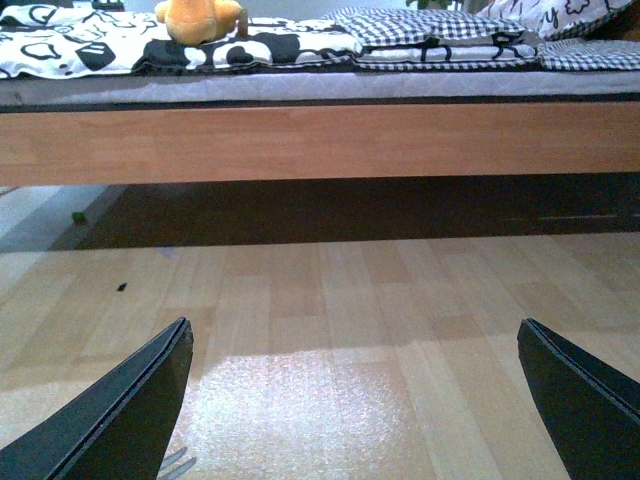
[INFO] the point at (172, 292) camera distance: 97.3 centimeters
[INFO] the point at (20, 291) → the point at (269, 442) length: 76.3 centimeters
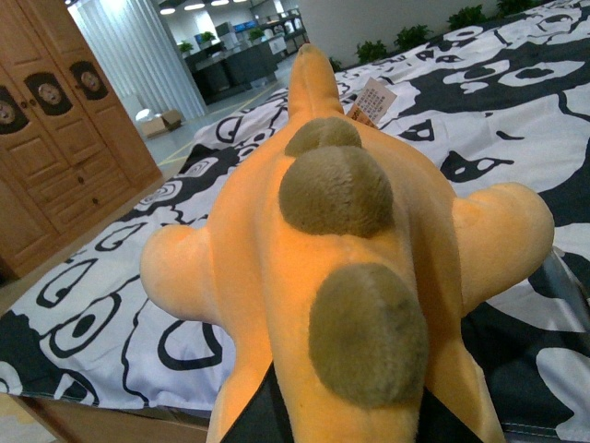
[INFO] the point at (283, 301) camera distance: 6.3 centimeters
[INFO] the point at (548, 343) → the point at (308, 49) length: 22.7 centimeters
